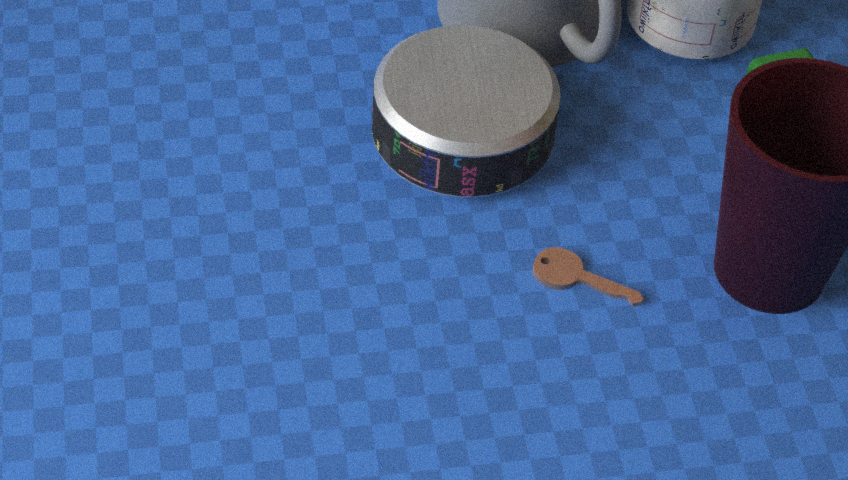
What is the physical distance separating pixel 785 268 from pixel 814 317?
40mm

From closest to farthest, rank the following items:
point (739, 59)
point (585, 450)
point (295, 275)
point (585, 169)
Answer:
point (585, 450)
point (295, 275)
point (585, 169)
point (739, 59)

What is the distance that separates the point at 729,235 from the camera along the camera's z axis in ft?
2.356

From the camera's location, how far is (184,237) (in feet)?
2.456

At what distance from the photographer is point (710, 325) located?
732 millimetres

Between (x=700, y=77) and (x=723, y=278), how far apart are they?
0.439ft

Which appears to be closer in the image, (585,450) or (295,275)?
(585,450)

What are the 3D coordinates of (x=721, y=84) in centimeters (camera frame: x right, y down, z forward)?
(14.5, -7.6, 83.1)

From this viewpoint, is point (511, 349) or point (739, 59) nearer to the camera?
point (511, 349)

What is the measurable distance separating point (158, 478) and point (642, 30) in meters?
0.335

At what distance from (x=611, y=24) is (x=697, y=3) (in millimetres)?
59

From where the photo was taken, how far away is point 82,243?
2.439 feet

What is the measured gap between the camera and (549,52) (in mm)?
825

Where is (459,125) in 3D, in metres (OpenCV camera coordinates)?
(0.016, -0.051, 0.754)

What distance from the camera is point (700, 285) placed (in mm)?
746

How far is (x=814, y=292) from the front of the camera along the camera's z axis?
0.731m

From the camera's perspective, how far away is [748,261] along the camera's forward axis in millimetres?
716
